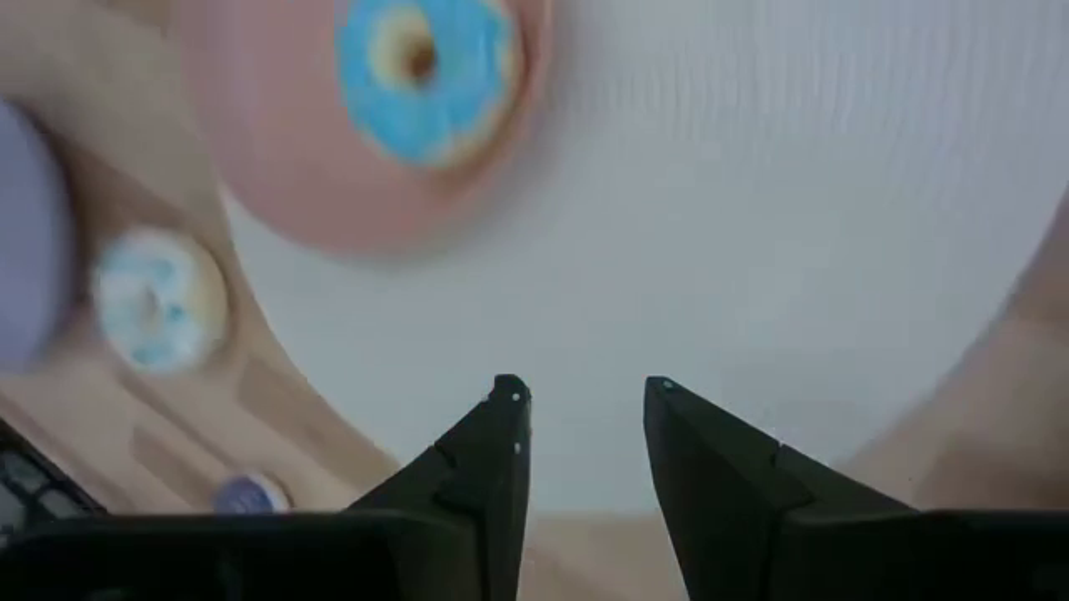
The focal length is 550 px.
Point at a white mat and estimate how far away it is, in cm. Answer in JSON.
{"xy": [802, 251], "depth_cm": 20.1}
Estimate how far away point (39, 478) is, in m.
0.40
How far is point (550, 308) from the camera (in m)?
0.24
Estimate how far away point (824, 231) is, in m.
0.20
